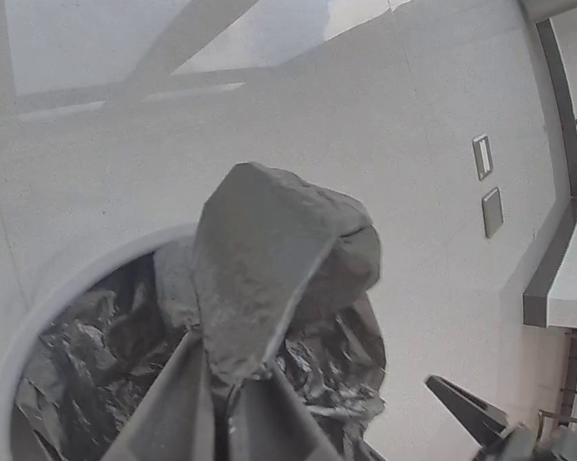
What is the range offset of the point at x=420, y=143 behind the point at x=291, y=153? I need it in centimetres.

23.3 cm

Which of the point at x=223, y=110 or the point at x=477, y=245 is the shorter distance from the camera?

the point at x=223, y=110

From where this photo was taken, how far away is the point at x=431, y=259? I need it in centimetres.

79.8 cm

Looking at this photo, what's the depth of the point at x=420, y=341? I need it in centimetres.

78.9 cm

